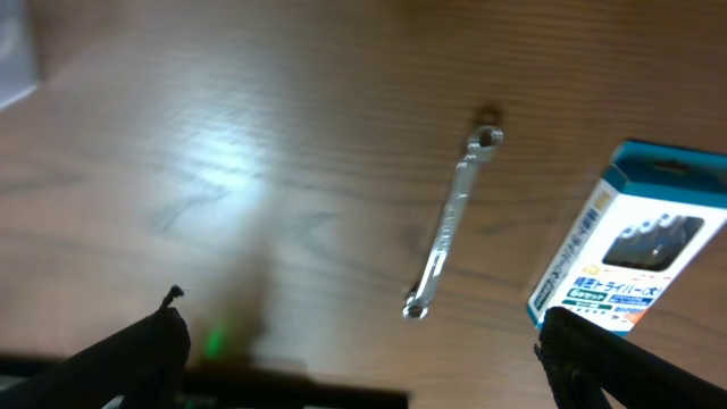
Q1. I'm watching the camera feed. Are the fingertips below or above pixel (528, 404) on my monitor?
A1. above

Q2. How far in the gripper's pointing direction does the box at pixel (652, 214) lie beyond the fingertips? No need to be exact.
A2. 129 millimeters

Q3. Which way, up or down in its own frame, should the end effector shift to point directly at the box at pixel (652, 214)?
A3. down

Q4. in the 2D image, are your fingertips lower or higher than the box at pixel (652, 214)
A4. lower

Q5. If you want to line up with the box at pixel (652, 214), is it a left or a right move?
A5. right

